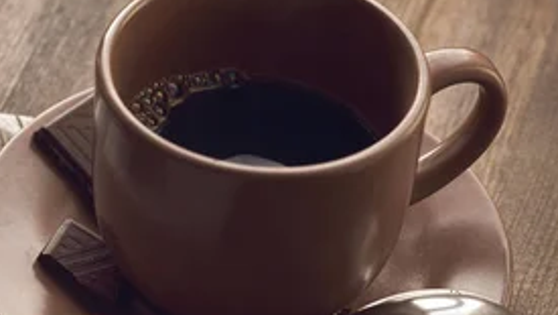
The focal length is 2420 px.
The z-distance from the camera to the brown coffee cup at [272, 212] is 59.9cm.
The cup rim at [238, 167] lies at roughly 59.3cm from the camera.
